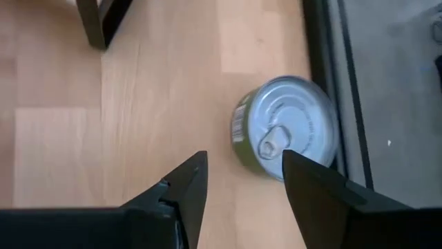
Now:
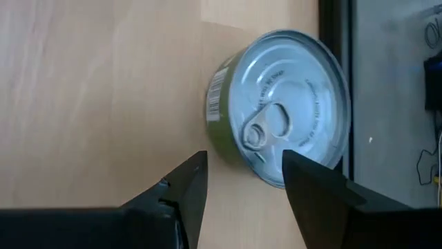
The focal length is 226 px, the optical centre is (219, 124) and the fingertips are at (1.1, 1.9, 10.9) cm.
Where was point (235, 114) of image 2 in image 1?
[253, 136]
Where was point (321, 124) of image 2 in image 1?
[315, 137]
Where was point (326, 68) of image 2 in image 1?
[314, 96]
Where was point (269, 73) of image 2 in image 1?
[274, 105]
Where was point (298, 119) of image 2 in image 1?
[297, 135]
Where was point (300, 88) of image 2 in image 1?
[297, 113]
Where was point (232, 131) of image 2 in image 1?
[252, 147]
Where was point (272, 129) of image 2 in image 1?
[279, 144]
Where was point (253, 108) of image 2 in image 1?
[264, 130]
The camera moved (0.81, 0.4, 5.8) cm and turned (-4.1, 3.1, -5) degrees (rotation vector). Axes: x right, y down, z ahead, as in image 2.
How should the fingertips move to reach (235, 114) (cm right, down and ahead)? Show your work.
Same point in image 1: (253, 136)
Lens distortion: small
With the camera's turn undone = (253, 136) rotated by (4.1, -3.1, 5) degrees = (240, 122)
Parallax in y = 122 − 114 = 8 px, too small to triangulate
Depth ≈ 11.2 cm
Right of the camera = (x − centre x) × depth ÷ focal length = (235 − 219) × 11.2 ÷ 226 = 0.8 cm
Down from the camera = (y − centre y) × depth ÷ focal length = (114 − 124) × 11.2 ÷ 226 = -0.5 cm
From the fingertips = (right, down, depth) − fingertips = (0.8, -0.5, 11.2) − (1.1, 1.9, 10.9) = (-0.3, -2.4, 0.3) cm
Between the fingers? no
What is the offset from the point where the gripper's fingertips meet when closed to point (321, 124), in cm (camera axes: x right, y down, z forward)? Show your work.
Same point in image 1: (315, 137)
Lens distortion: small
With the camera's turn undone = (315, 137) rotated by (4.1, -3.1, 5) degrees = (300, 128)
Parallax in x = 300 − 321 = -21 px
Pixels from centre = 300 − 219 = 81 px
Depth = (focal length × move right − pixels from centre × move ahead) ÷ parallax = (226 × 0.81 − 81 × 5.8) ÷ (-21) = (183.06 − 469.8) ÷ (-21) = -286.74 ÷ (-21) = 13.7 cm
Right of the camera = (x − centre x) × depth ÷ focal length = (321 − 219) × 13.7 ÷ 226 = 6.2 cm
Down from the camera = (y − centre y) × depth ÷ focal length = (124 − 124) × 13.7 ÷ 226 = 0.0 cm
From the fingertips = (right, down, depth) − fingertips = (6.2, 0.0, 13.7) − (1.1, 1.9, 10.9) = (5.1, -1.9, 2.8) cm
Between the fingers? no
